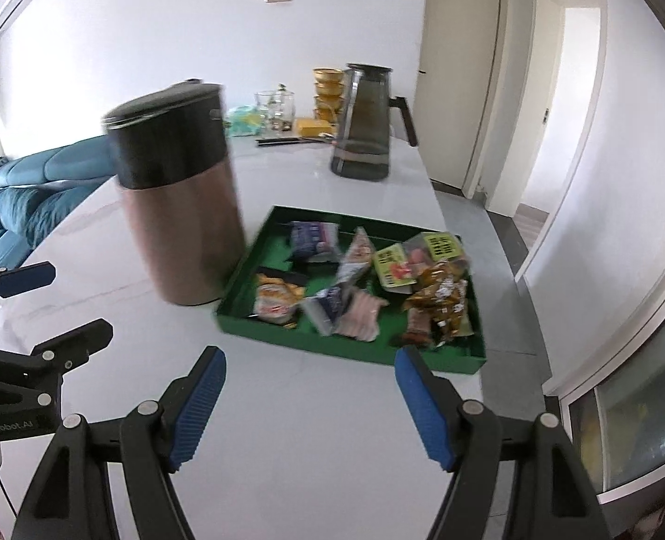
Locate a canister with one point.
(x=179, y=194)
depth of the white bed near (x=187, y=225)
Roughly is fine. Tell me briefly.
I don't see the white bed anywhere in the frame.
